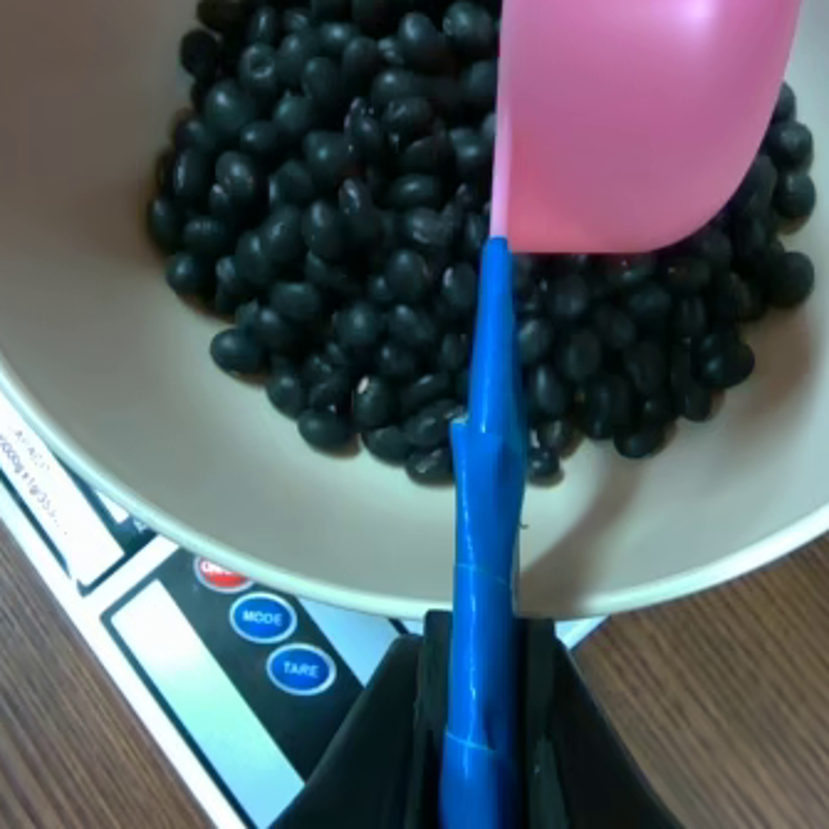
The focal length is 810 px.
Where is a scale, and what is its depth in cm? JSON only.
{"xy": [236, 659], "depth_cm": 17.9}
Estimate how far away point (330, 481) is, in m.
0.149
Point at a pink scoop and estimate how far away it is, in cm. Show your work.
Pixel: (649, 21)
Opposite edges: (501, 95), (775, 95)
Span in the image = 775 - 501 = 274 px
Actual span ≈ 3.3 cm
Distance from the camera = focal length × actual span / span in the image = 810 × 3.3 / 274 = 9.8 cm
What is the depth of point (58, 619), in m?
0.201
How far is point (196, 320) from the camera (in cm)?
15.7
